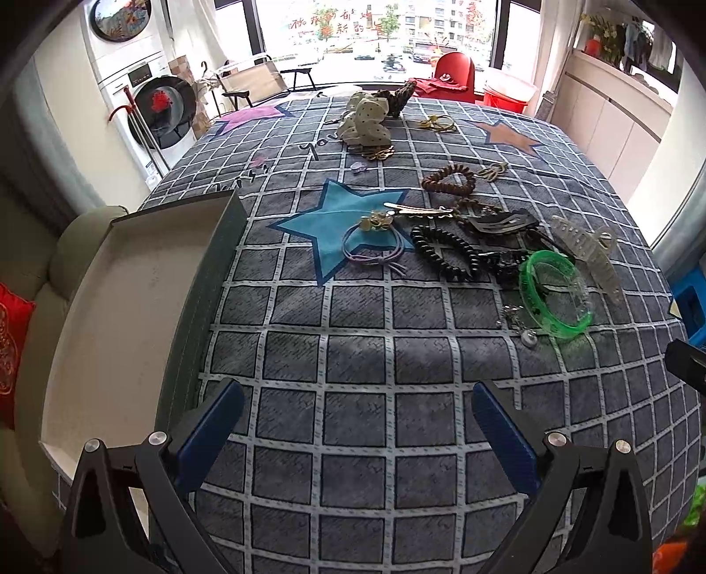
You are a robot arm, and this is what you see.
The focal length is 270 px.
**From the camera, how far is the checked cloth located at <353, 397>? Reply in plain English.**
The camera is 16.0 cm from the checked cloth located at <353, 397>.

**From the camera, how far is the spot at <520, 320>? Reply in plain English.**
The camera is 17.9 cm from the spot at <520, 320>.

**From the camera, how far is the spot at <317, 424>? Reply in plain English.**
The camera is 15.2 cm from the spot at <317, 424>.

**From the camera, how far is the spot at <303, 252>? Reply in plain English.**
The camera is 22.1 cm from the spot at <303, 252>.

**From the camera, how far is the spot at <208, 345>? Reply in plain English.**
The camera is 18.2 cm from the spot at <208, 345>.

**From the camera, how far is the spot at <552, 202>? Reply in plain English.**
The camera is 24.8 cm from the spot at <552, 202>.

